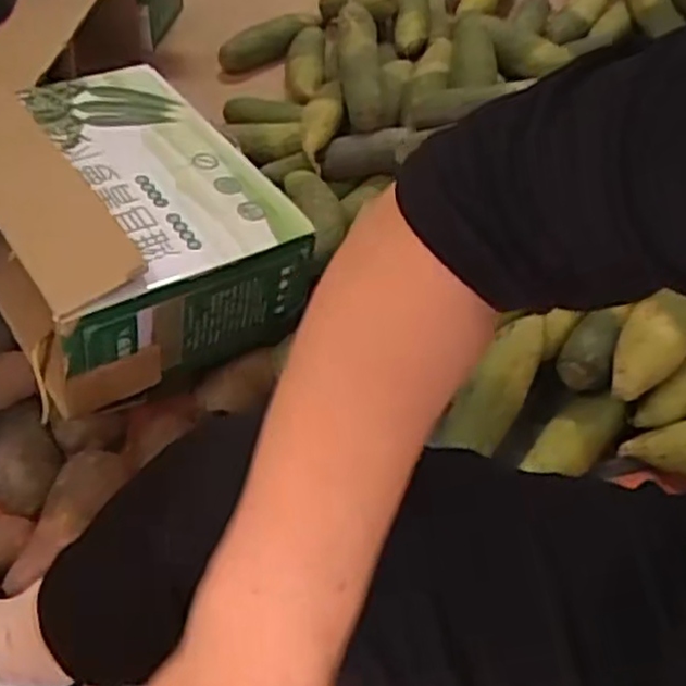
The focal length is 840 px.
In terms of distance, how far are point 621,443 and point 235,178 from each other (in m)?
0.47

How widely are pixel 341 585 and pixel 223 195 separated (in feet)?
1.89

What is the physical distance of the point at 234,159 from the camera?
877mm

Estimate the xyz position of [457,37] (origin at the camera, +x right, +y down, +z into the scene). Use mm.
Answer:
(151, -411, 1115)

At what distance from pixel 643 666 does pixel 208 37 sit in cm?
124.6

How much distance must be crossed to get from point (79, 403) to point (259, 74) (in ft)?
2.37

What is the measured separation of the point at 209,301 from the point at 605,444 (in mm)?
422

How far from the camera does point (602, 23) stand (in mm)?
1324

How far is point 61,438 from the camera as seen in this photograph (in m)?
0.84

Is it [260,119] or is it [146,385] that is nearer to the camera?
[146,385]

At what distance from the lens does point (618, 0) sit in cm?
134.5

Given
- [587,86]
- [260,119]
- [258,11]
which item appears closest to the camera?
[587,86]

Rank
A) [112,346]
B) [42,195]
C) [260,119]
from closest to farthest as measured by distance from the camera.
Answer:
[112,346], [42,195], [260,119]

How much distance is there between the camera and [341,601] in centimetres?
30.8

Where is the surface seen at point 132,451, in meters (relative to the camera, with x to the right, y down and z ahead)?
(-0.215, 0.109, 0.844)

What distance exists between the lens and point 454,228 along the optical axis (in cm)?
31.7

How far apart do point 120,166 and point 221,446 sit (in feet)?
1.65

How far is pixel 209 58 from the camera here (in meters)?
1.38

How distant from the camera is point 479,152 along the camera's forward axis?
32.3 centimetres

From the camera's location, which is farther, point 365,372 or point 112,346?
point 112,346

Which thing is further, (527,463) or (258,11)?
(258,11)

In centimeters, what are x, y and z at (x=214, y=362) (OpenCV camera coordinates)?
(-13.3, 1.9, 85.6)

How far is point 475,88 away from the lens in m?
1.03
